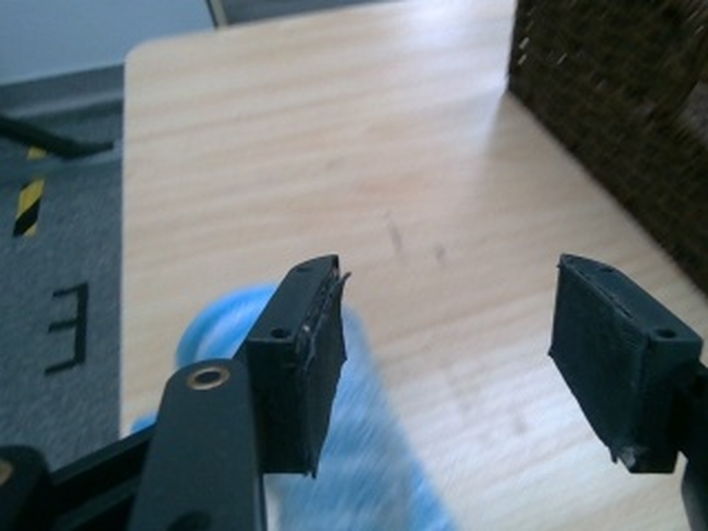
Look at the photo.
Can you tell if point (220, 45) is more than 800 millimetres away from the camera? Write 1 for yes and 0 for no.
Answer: 0
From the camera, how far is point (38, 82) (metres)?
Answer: ~1.408 metres.
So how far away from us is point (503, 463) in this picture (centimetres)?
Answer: ~19.6 centimetres.
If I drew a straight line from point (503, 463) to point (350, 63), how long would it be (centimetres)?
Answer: ~31.9 centimetres.
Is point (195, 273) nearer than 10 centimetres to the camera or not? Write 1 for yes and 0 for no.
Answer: 0
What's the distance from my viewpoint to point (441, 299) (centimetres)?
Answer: ~24.6 centimetres.
